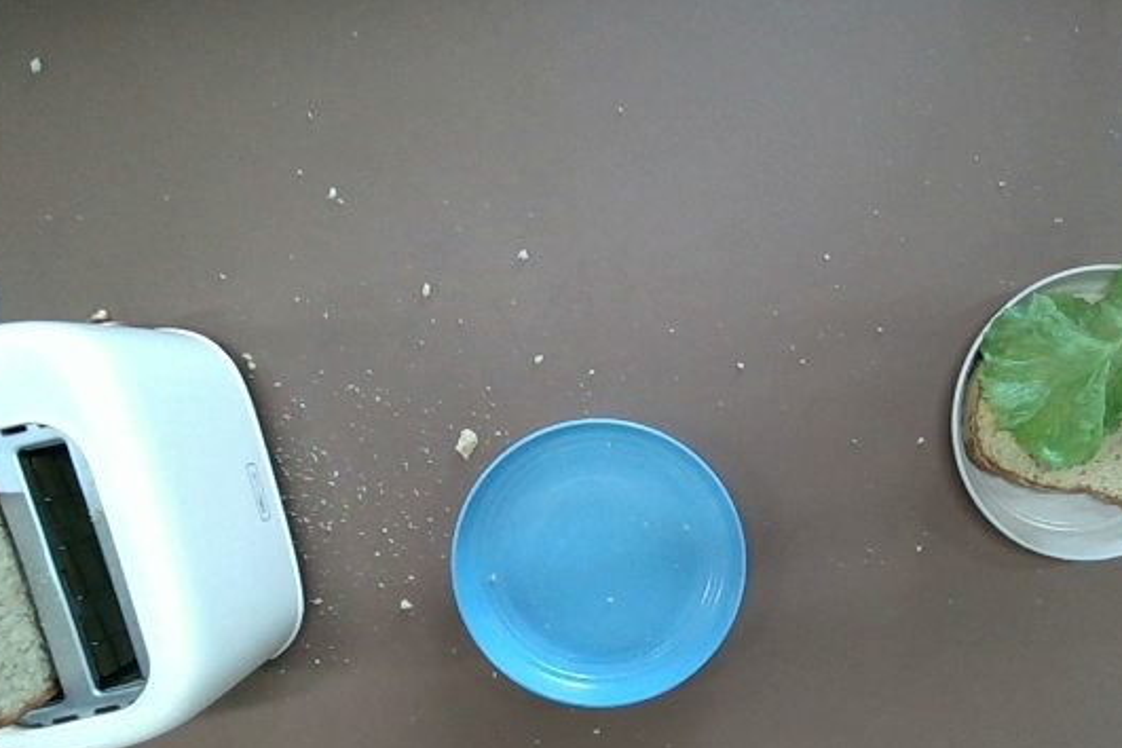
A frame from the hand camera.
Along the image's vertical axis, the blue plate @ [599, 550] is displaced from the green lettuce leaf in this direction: down.
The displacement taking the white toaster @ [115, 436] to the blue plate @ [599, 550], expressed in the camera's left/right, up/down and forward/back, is 233mm right, 66mm down and 170mm forward.
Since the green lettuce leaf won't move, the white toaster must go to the right in the image to meet it.
